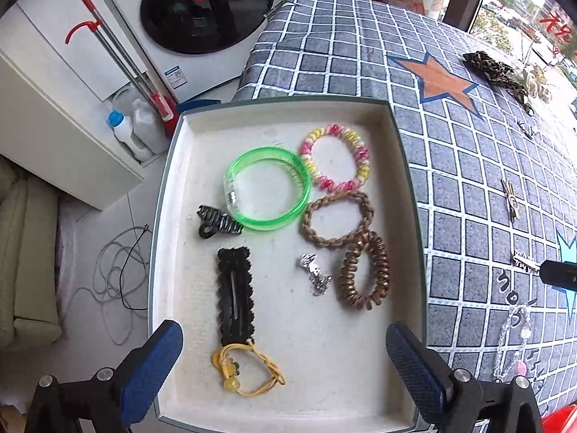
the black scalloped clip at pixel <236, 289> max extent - 7.7 centimeters
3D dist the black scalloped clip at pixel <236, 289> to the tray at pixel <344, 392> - 12.6 centimeters
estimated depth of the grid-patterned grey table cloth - 25.8 centimeters
